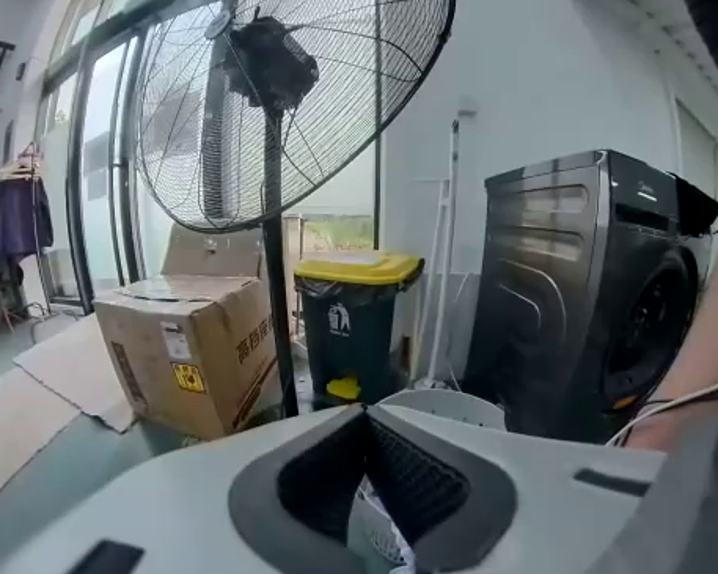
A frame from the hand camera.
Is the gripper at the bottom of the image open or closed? The gripper appears to be closed, as the tips of its fingers meet.
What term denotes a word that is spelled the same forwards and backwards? A palindrome
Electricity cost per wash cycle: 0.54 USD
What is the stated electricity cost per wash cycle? The stated electricity cost is 0.54 USD per wash cycle.
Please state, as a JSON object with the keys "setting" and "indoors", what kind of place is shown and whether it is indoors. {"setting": "utility or laundry area", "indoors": true}
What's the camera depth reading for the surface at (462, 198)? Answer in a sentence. The estimated depth of the surface at (462, 198) from the camera is 96 cm.
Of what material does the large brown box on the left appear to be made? Corrugated cardboard
